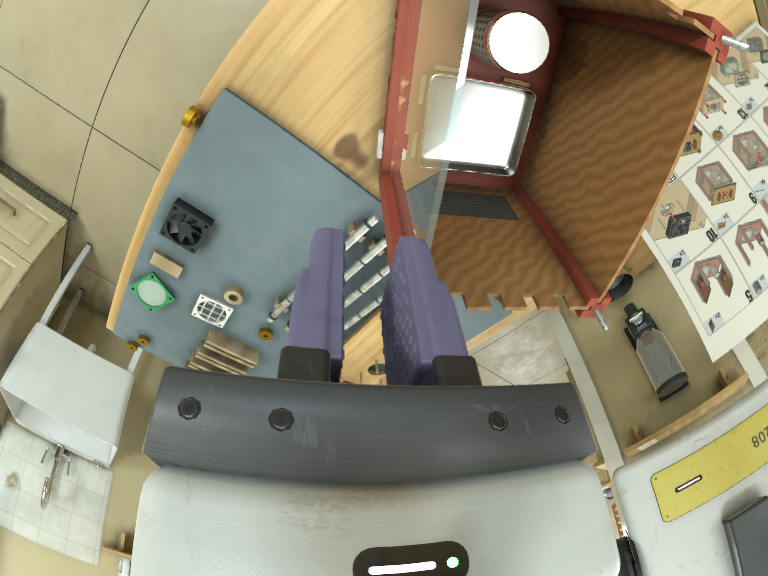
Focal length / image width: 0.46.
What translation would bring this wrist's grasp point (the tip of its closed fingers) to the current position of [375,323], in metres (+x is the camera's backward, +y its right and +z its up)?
(-0.417, -0.006, -0.062)

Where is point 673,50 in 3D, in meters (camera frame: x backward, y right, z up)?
(-0.135, 0.191, 0.157)

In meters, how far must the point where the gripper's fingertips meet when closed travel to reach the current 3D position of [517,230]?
0.240

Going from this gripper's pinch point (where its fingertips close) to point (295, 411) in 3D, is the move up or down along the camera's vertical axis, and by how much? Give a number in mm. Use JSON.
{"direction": "down", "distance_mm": 29}

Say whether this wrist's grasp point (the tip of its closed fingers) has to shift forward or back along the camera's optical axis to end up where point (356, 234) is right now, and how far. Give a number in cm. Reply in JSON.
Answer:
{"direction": "forward", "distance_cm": 28.1}

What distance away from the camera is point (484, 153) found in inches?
13.86

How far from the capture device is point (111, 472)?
1.238 m

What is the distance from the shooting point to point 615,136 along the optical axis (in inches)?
8.44

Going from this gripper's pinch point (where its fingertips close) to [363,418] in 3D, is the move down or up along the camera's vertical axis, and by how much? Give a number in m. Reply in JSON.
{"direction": "down", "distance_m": 0.030}

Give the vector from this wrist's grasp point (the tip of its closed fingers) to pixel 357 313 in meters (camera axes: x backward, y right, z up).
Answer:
(-0.385, -0.032, -0.044)

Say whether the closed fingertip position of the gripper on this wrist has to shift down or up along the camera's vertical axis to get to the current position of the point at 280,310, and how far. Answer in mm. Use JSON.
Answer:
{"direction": "down", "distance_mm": 39}

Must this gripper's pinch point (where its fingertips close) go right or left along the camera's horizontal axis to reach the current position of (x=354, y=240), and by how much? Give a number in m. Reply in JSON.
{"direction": "left", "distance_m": 0.028}

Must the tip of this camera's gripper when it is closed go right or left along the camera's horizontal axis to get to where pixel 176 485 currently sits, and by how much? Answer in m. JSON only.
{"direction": "left", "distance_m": 0.027}

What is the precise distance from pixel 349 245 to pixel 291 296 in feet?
0.398

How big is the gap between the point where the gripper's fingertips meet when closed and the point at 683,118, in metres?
0.222

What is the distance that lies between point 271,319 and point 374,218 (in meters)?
0.228

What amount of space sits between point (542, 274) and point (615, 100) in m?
0.161

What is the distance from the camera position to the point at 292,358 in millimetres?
74

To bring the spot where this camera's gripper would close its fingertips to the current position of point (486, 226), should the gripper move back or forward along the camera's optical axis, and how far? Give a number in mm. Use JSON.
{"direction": "forward", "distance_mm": 189}

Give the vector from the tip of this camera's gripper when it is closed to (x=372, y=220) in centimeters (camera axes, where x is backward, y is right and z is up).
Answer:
(-26.8, -0.6, 7.2)
